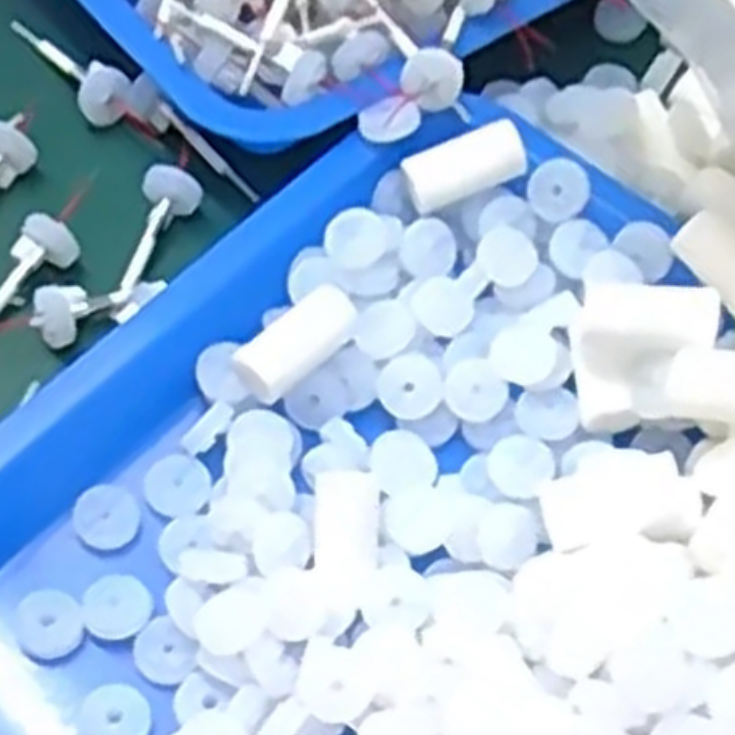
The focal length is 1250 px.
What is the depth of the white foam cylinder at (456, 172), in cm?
42.9
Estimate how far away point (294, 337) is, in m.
0.397
